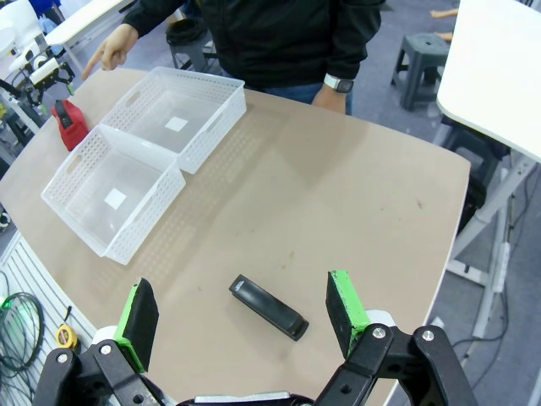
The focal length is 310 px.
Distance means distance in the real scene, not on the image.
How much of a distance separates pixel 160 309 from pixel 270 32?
55.9 cm

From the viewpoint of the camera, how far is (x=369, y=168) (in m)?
0.51

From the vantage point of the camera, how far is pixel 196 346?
1.356 ft

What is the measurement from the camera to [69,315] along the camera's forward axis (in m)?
0.62

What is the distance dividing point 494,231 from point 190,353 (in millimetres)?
1572

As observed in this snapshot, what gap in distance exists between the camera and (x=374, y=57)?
6.766 feet

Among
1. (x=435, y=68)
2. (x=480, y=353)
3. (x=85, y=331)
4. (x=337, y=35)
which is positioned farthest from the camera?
(x=435, y=68)

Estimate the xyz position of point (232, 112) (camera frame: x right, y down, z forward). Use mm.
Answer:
(-76, -193, 589)

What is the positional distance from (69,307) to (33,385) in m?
0.27

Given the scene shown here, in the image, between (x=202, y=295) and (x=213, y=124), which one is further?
(x=213, y=124)

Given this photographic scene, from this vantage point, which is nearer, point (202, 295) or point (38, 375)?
point (202, 295)

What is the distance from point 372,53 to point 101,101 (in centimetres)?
204.9

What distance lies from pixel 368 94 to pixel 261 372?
1.91m

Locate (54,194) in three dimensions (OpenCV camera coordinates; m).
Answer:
(-0.482, -0.035, 0.563)

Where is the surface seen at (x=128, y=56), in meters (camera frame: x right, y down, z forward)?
(-1.500, -1.620, 2.713)

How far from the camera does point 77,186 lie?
0.61 m

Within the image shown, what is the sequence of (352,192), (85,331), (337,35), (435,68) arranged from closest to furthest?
(352,192)
(337,35)
(85,331)
(435,68)

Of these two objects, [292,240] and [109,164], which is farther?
[109,164]

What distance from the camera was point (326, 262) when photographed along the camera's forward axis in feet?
1.46

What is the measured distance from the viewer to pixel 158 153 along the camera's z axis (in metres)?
0.53

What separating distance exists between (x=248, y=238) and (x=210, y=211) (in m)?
0.09

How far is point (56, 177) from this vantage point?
557 millimetres

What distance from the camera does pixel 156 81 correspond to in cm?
69.5
